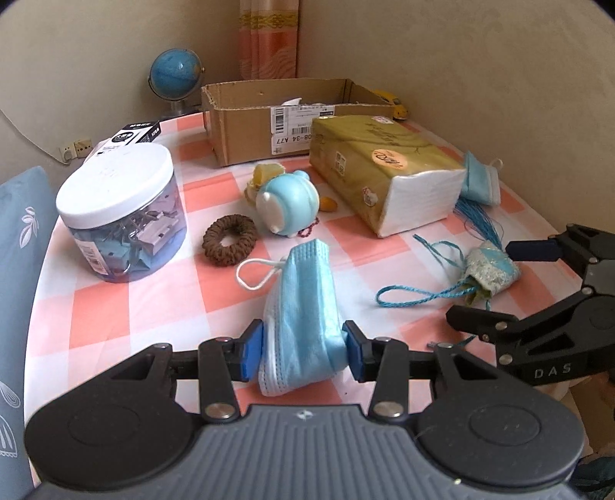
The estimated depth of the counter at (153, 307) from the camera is 178 millimetres.
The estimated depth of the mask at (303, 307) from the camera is 137 millimetres.
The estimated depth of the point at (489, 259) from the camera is 189 millimetres.
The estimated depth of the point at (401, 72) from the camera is 452 millimetres.
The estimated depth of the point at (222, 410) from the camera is 60 millimetres.
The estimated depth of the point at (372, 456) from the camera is 46 millimetres.
